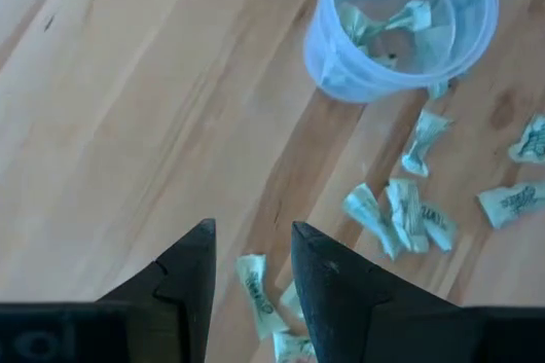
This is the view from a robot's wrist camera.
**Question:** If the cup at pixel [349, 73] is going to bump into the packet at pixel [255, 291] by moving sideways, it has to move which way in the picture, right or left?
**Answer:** left

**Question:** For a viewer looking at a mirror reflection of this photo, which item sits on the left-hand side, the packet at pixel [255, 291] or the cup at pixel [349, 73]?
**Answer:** the cup

